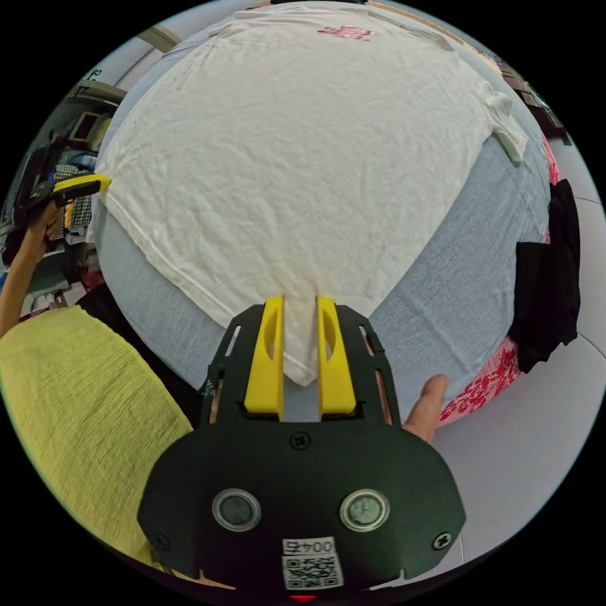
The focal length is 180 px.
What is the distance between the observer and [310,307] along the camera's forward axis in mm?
233

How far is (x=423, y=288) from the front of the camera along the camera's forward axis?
0.21 metres

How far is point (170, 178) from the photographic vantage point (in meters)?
0.18

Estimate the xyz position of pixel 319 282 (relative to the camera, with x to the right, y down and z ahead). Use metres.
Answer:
(0.020, -0.032, 0.223)

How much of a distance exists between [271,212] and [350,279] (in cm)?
13.2

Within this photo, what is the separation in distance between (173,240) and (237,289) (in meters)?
0.14

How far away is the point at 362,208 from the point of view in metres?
0.19

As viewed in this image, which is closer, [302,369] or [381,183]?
[381,183]

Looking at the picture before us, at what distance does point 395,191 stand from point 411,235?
0.06 meters

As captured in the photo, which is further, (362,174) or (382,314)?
(382,314)

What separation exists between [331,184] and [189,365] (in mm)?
386

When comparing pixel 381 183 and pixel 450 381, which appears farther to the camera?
pixel 450 381

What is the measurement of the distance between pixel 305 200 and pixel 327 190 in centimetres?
3.1

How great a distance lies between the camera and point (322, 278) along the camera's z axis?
0.22 meters

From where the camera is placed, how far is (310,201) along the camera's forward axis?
0.19 meters

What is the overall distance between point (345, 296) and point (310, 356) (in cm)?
10.3

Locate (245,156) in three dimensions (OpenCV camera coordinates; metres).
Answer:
(-0.077, -0.201, 0.174)

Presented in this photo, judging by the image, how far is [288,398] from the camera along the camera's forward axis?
0.944 ft

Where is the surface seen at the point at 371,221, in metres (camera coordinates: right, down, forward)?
(0.084, -0.107, 0.193)

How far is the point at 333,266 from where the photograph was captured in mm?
215

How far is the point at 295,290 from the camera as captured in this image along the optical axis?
22.8 cm
